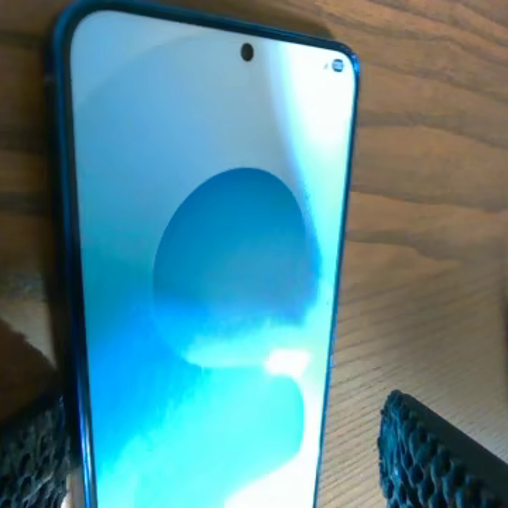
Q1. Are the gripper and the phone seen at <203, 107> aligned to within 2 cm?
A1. no

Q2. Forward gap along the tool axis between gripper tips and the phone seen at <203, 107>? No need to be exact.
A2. about 2 cm

